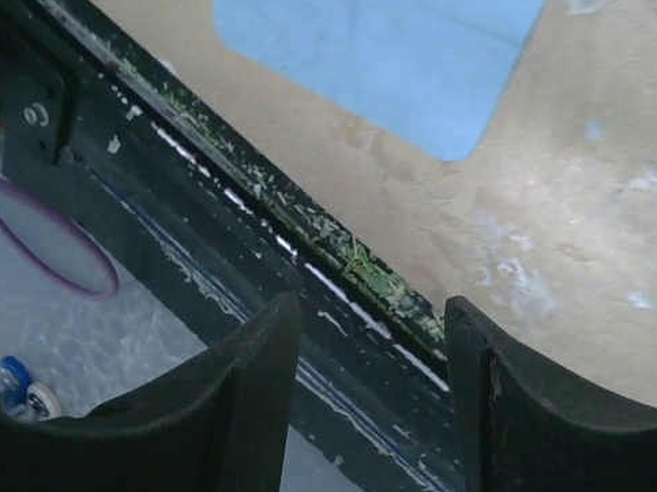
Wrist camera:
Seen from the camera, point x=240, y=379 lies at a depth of 9.3 cm.
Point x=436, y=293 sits 25.0 cm from the camera.
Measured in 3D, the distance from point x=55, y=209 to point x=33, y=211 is 3.1 cm.
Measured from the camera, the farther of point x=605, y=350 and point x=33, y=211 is point x=33, y=211.
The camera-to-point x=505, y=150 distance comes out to 20.4 cm.
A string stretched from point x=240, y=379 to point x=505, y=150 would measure 15.2 cm.
